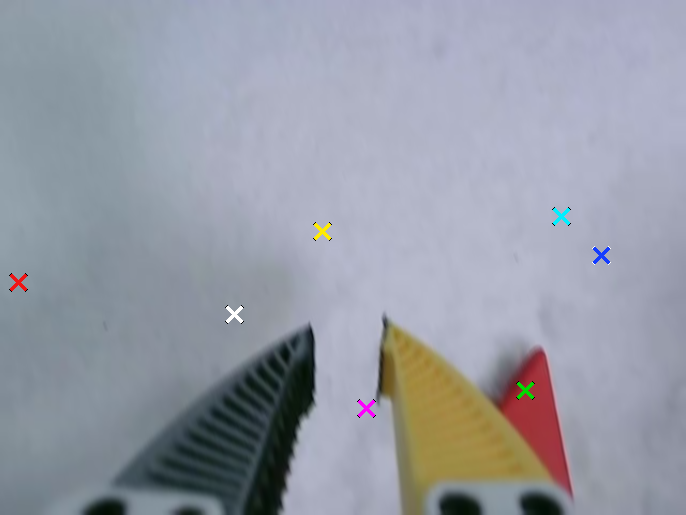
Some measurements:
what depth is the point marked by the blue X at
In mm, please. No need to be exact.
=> 175 mm.
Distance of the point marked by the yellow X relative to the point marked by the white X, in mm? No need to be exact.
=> 43 mm.
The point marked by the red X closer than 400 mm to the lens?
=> Yes.
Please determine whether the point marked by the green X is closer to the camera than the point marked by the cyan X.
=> Yes.
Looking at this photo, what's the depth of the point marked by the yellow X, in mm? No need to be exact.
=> 175 mm.
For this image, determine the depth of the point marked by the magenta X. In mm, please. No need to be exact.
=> 162 mm.
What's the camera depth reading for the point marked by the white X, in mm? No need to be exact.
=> 168 mm.
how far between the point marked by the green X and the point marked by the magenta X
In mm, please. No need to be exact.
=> 52 mm.
